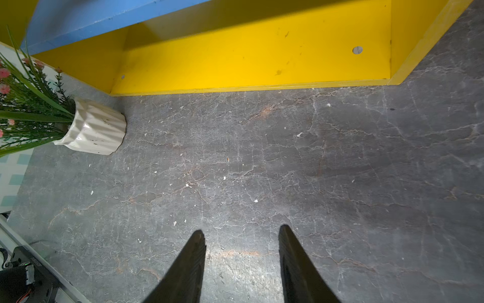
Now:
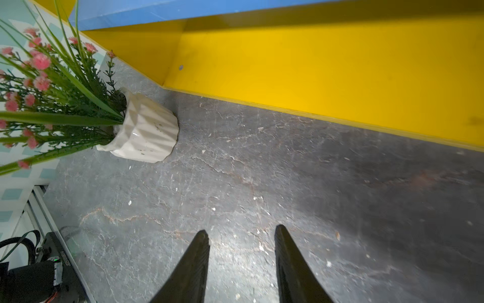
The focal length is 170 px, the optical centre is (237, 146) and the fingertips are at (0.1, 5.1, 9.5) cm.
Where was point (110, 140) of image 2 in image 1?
[65, 134]
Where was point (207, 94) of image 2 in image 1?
[144, 92]
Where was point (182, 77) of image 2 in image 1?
[124, 83]
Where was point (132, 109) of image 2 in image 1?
[80, 108]
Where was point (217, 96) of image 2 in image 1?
[151, 92]
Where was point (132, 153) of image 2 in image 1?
[86, 144]
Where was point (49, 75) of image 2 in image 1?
[9, 82]
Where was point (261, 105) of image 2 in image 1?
[180, 91]
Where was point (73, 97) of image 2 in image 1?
[29, 98]
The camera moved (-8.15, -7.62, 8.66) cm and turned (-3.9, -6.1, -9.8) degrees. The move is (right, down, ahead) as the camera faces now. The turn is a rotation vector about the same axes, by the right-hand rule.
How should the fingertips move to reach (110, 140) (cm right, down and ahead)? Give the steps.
Same point in image 1: (65, 134)
Lens distortion: small
Without the rotation = (65, 134) rotated by (3.9, 6.1, 9.8) degrees = (101, 99)
Shift in y = 99 - 140 = -41 px
Pixels from centre = 99 - 146 = -47 px
Depth = (focal length * move down - pixels from centre * move ahead) / shift = (170 * (-7.62) - (-47) * 8.66) / (-41) = (-1295.4 - (-407.02)) / (-41) = -888.38 / (-41) = 21.7 cm
Right of the camera = (x - centre x) * depth / focal length = (110 - 237) * 21.7 / 170 = -16.2 cm
Down from the camera = (y - centre y) * depth / focal length = (140 - 146) * 21.7 / 170 = -0.8 cm
Offset = (right, down, depth) - fingertips = (-16.2, -0.8, 21.7) - (0.1, 5.1, 9.5) = (-16.3, -5.9, 12.2) cm
Between the fingers? no
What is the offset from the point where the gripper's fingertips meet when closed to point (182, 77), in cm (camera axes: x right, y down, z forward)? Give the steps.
Same point in image 1: (124, 83)
Lens distortion: small, but non-square pixels can throw off triangulation
Depth ~ 28.7 cm
Right of the camera ~ -9.4 cm
Down from the camera ~ -11.0 cm
Offset = (right, down, depth) - fingertips = (-9.4, -11.0, 28.7) - (0.1, 5.1, 9.5) = (-9.5, -16.1, 19.2) cm
Between the fingers? no
